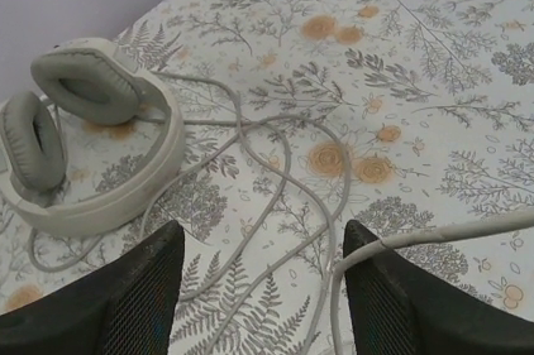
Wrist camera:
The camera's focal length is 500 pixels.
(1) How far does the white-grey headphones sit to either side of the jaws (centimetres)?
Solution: left by 17.9 centimetres
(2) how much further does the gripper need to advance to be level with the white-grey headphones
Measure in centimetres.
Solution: 29.7 centimetres
